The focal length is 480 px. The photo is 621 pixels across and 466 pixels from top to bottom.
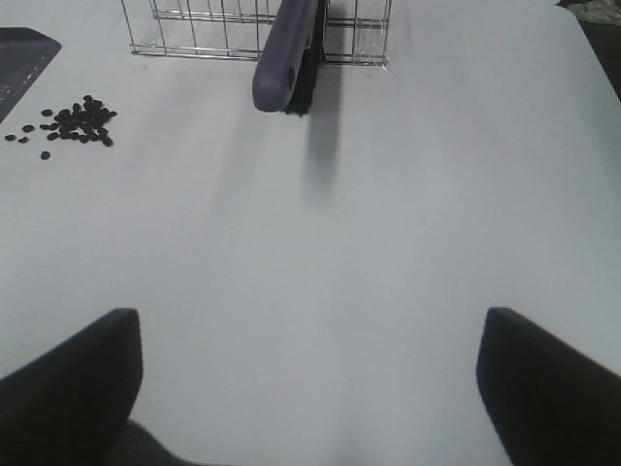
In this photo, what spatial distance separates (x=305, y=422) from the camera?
0.320 meters

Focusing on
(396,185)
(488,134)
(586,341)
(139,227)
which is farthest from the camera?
(488,134)

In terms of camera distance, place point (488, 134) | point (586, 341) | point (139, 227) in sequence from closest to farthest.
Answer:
point (586, 341) → point (139, 227) → point (488, 134)

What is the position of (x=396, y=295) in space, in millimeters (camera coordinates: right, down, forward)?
(67, 62, 379)

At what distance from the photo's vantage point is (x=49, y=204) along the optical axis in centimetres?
42.8

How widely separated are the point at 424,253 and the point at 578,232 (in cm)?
13.8

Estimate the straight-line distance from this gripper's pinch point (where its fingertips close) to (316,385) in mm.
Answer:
230

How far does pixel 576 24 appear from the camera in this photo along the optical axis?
0.629 m

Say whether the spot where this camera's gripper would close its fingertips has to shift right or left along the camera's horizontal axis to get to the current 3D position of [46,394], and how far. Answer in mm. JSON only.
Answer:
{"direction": "left", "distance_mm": 43}

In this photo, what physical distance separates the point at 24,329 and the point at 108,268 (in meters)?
0.070

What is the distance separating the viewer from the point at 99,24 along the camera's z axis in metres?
0.605

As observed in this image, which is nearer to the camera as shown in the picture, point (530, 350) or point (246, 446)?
point (530, 350)

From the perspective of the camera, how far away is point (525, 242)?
1.357 feet

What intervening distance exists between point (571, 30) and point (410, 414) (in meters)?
0.539

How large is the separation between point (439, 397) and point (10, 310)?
317 mm

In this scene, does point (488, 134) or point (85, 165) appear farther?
point (488, 134)

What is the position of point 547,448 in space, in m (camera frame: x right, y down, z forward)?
(0.045, 0.044, 0.093)

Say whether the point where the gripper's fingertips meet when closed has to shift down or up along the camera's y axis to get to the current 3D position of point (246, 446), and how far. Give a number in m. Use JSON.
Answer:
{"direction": "down", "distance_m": 0.115}

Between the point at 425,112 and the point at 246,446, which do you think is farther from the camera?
the point at 425,112

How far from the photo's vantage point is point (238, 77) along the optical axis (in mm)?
548

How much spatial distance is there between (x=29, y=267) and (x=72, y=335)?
0.251 ft

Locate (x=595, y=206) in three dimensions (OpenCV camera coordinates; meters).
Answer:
(0.255, -0.009, 0.440)

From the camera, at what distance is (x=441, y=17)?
2.079 feet

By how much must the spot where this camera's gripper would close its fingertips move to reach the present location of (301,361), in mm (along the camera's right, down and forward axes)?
(-7, 72, 224)

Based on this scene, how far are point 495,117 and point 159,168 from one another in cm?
34.5

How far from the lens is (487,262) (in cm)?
40.0

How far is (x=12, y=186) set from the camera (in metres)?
0.439
